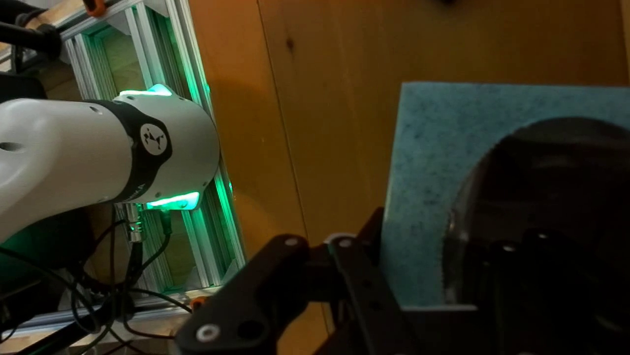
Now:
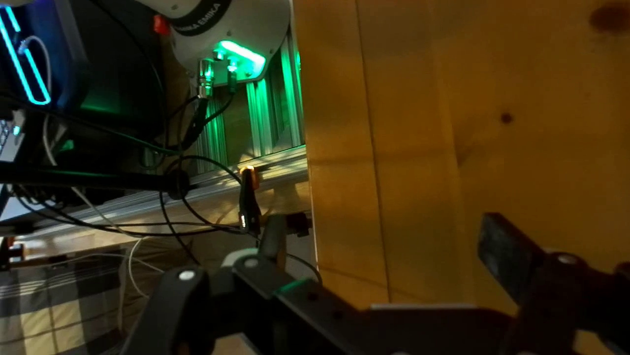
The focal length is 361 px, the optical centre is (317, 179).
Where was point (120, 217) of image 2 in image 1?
hidden
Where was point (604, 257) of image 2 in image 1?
out of view
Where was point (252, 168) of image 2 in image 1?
[201, 298]
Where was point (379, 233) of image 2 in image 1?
out of view
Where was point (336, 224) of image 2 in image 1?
out of view
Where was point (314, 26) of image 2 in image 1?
[255, 208]
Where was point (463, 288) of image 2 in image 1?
out of view
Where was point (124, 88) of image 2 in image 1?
[35, 226]
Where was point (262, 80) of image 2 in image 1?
[197, 209]
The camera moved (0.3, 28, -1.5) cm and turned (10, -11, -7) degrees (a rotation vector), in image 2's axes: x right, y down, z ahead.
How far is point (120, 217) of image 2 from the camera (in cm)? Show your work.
Match in image 1: hidden, so can't triangulate
Depth ≈ 72.5 cm
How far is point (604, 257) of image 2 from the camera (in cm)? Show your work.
Match in image 1: out of view, so can't triangulate
Depth ≈ 28.5 cm
